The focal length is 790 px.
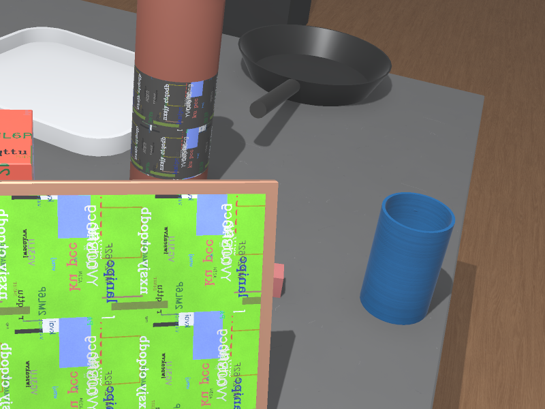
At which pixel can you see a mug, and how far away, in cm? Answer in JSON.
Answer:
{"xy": [406, 257], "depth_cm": 72.6}

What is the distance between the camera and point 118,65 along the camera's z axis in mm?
1188

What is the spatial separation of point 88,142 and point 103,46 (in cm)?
29.9

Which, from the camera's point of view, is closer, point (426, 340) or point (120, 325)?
point (120, 325)

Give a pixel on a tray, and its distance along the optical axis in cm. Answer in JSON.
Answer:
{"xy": [69, 88], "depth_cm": 110.0}

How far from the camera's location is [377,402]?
2.216 feet

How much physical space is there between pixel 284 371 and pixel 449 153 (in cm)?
51.2

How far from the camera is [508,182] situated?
2.53 metres

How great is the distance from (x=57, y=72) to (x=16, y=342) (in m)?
0.68

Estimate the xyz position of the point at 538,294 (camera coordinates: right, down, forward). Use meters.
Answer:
(0.682, 0.230, 2.032)

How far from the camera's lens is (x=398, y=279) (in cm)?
74.0

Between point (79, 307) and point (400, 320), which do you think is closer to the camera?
point (79, 307)

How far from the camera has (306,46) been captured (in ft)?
4.35

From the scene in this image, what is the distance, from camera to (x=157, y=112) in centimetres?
81.9

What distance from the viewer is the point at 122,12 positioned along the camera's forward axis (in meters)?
1.39

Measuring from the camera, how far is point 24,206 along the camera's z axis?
52.3cm

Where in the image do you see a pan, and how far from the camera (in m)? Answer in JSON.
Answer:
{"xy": [310, 64], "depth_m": 1.292}

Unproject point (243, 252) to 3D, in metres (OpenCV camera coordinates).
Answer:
(-0.021, 0.034, 0.569)

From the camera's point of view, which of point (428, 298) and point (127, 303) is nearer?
point (127, 303)

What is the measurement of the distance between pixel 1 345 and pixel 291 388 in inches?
9.84
